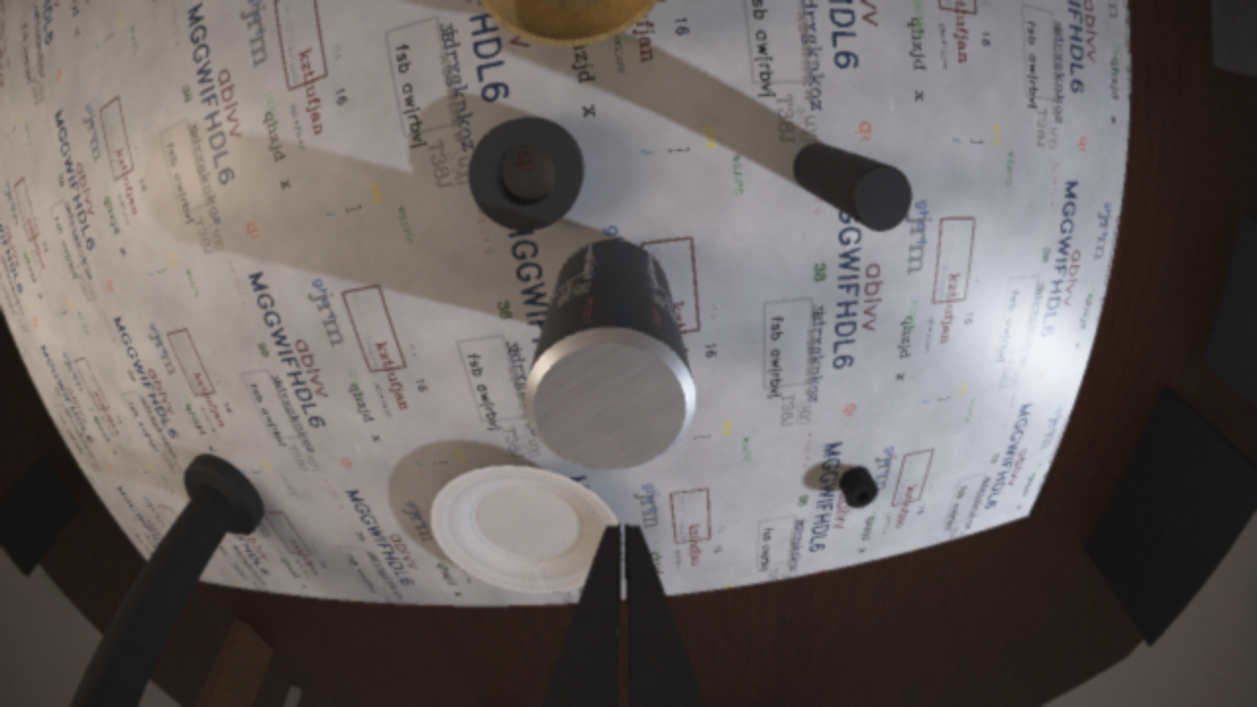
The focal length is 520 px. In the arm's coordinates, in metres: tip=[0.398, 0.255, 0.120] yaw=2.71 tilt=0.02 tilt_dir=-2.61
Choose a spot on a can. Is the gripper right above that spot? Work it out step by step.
Can: pixel (609, 362)
Where the gripper would land: (620, 402)
Error right in the image ≈ -0.004 m
Error up in the image ≈ 0.017 m
Image right, in the arm's axes = (cos(yaw), sin(yaw)) = (cos(2.71), sin(2.71)) = (-0.908, 0.418)
Image up, in the arm's axes = (-sin(yaw), cos(yaw)) = (-0.418, -0.908)
Move = error right · image right + error up · image up = -0.004 · (-0.908, 0.418) + 0.017 · (-0.418, -0.908) = (-0.003, -0.017) m
Goal = tip + move = (0.398, 0.255) + (-0.003, -0.017) = (0.395, 0.238) m
Distance to move = √((-0.003)² + (-0.017)²) = 0.017 m
Lined up (within 0.02 m)? 0.017 < 0.02, so yes
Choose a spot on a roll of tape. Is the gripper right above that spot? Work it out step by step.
Roll of tape: pixel (507, 201)
Where the gripper would land: (620, 402)
Error right in the image ≈ -0.058 m
Error up in the image ≈ 0.055 m
Image right, in the arm's axes = (cos(yaw), sin(yaw)) = (cos(2.71), sin(2.71)) = (-0.908, 0.418)
Image up, in the arm's axes = (-sin(yaw), cos(yaw)) = (-0.418, -0.908)
Move = error right · image right + error up · image up = -0.058 · (-0.908, 0.418) + 0.055 · (-0.418, -0.908) = (0.030, -0.074) m
Goal = tip + move = (0.398, 0.255) + (0.030, -0.074) = (0.428, 0.181) m
Distance to move = √(0.030² + (-0.074)²) = 0.080 m
Lined up (within 0.02 m)? 0.080 ≥ 0.02, so no
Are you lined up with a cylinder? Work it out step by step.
Cylinder: pixel (855, 185)
Where the gripper would land: (620, 402)
Error right in the image ≈ 0.096 m
Error up in the image ≈ 0.077 m
Image right, in the arm's axes = (cos(yaw), sin(yaw)) = (cos(2.71), sin(2.71)) = (-0.908, 0.418)
Image up, in the arm's axes = (-sin(yaw), cos(yaw)) = (-0.418, -0.908)
Move = error right · image right + error up · image up = 0.096 · (-0.908, 0.418) + 0.077 · (-0.418, -0.908) = (-0.119, -0.030) m
Goal = tip + move = (0.398, 0.255) + (-0.119, -0.030) = (0.279, 0.225) m
Distance to move = √((-0.119)² + (-0.030)²) = 0.123 m
Lined up (within 0.02 m)? 0.123 ≥ 0.02, so no
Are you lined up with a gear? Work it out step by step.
Gear: pixel (859, 488)
Where the gripper would land: (620, 402)
Error right in the image ≈ 0.180 m
Error up in the image ≈ -0.150 m
Image right, in the arm's axes = (cos(yaw), sin(yaw)) = (cos(2.71), sin(2.71)) = (-0.908, 0.418)
Image up, in the arm's axes = (-sin(yaw), cos(yaw)) = (-0.418, -0.908)
Move = error right · image right + error up · image up = 0.180 · (-0.908, 0.418) + (-0.150) · (-0.418, -0.908) = (-0.101, 0.211) m
Goal = tip + move = (0.398, 0.255) + (-0.101, 0.211) = (0.297, 0.466) m
Distance to move = √((-0.101)² + 0.211²) = 0.234 m
Lined up (within 0.02 m)? 0.234 ≥ 0.02, so no
